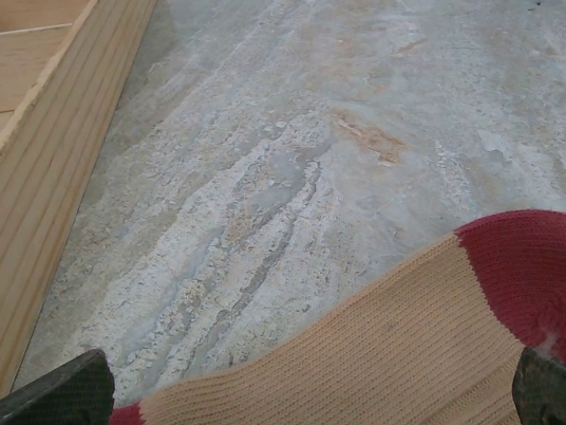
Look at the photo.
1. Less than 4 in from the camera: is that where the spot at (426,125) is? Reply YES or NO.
NO.
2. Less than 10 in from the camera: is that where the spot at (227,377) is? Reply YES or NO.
YES.
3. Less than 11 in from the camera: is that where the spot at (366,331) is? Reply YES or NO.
YES.
